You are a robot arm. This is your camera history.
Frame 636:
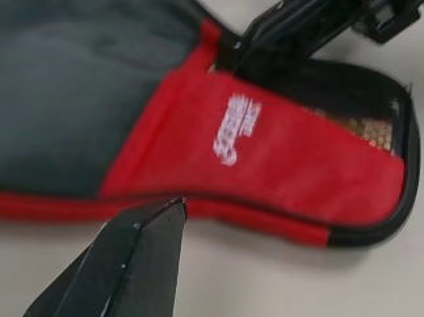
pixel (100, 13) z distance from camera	277 millimetres
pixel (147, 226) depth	81 millimetres
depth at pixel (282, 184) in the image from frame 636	229 millimetres
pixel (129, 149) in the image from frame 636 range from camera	233 millimetres
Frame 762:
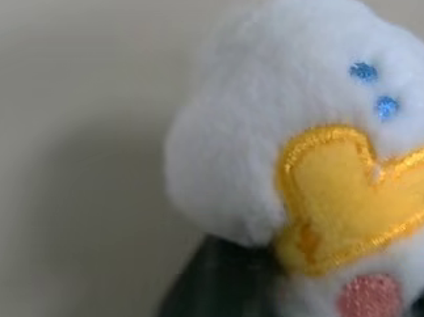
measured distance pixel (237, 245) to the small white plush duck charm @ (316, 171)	17 millimetres
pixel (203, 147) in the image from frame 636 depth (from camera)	235 millimetres
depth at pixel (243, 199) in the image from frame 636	223 millimetres
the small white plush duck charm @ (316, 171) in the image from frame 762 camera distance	66 millimetres
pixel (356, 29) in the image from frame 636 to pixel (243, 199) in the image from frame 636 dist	109 millimetres
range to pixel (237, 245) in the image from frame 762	75 millimetres
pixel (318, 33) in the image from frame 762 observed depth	72 millimetres
